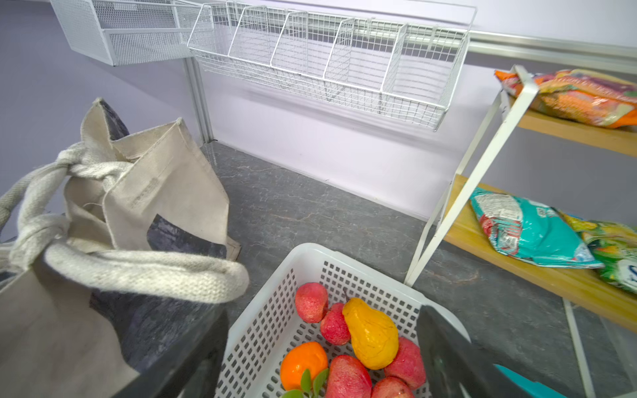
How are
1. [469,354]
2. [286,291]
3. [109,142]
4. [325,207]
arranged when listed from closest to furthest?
[469,354]
[109,142]
[286,291]
[325,207]

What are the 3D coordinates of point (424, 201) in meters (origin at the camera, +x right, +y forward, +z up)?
(0.284, 0.619, -0.025)

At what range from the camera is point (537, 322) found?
16.37 inches

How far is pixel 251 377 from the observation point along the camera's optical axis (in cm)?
29.5

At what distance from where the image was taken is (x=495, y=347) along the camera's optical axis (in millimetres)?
377

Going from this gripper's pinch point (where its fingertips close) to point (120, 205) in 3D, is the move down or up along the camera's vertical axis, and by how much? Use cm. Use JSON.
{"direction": "up", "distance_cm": 3.7}

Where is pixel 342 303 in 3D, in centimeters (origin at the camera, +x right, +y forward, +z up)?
(3.3, 35.8, -16.9)

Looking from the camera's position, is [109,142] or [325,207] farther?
[325,207]

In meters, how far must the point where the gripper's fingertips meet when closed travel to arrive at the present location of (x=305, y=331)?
0.315

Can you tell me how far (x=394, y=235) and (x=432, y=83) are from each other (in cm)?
33.3

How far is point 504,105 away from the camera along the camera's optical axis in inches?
10.47

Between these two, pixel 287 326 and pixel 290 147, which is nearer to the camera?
pixel 287 326

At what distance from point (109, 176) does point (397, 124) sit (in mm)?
547

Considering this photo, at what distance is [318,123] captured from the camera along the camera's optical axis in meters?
0.650

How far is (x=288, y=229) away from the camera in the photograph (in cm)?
53.6

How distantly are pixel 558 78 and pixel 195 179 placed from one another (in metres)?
0.439

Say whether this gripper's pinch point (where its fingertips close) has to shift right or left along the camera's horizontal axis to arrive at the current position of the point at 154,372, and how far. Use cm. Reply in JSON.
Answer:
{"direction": "left", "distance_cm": 4.4}

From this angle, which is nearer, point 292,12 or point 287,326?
point 287,326

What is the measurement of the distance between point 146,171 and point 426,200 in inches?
23.91

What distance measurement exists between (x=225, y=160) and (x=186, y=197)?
0.479 metres

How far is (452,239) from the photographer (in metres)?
0.333

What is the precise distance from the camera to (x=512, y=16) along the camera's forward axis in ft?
1.232

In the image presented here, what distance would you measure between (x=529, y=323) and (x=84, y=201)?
68.5 centimetres

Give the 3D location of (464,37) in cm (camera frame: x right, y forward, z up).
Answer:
(25.1, 39.4, 25.5)

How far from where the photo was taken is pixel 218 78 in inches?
28.71

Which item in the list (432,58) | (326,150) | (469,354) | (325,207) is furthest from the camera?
(326,150)

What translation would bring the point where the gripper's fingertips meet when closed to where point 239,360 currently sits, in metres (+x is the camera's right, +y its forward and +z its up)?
(-0.098, 0.174, -0.140)
